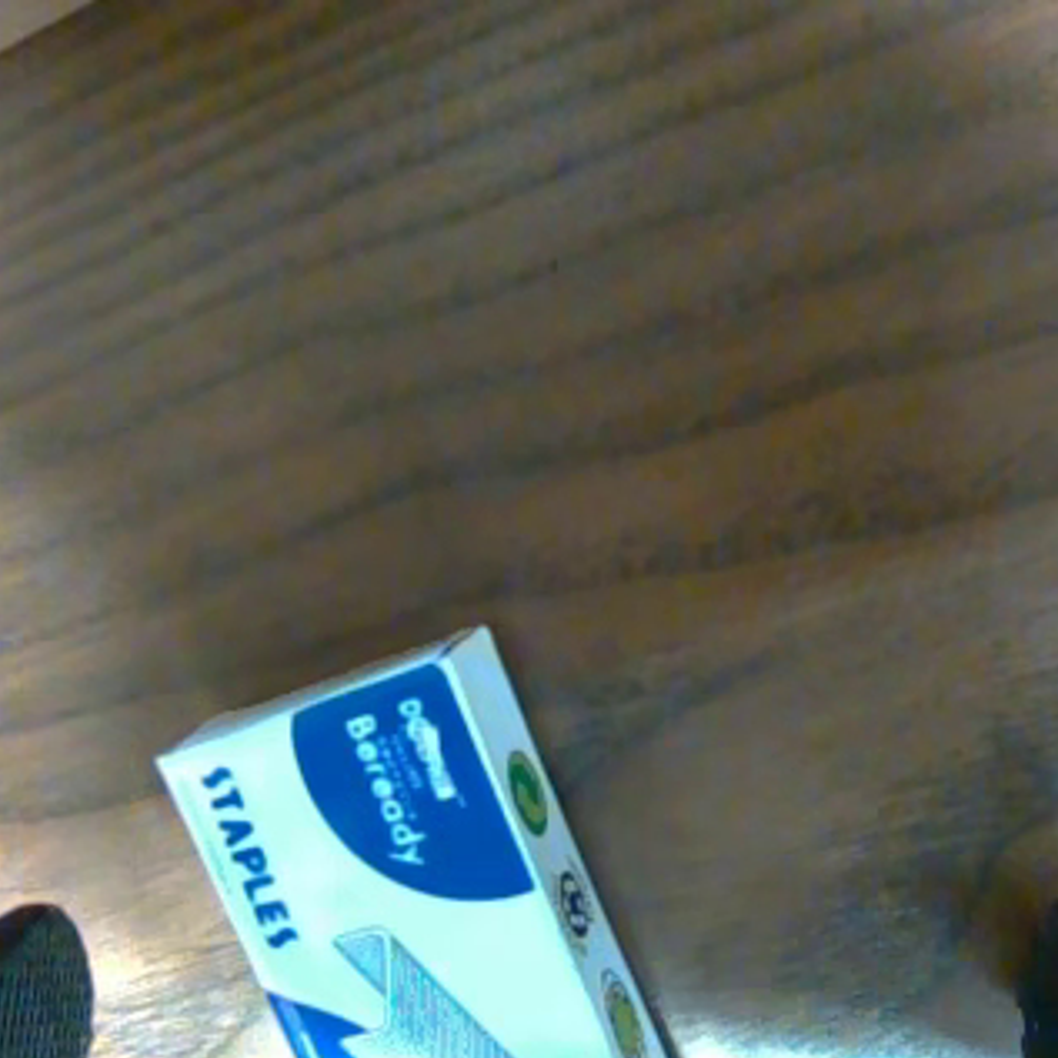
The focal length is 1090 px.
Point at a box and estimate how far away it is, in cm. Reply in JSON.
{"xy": [368, 802], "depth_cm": 9.0}
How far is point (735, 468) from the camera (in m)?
0.094
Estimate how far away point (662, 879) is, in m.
0.102
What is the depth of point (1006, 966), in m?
0.097
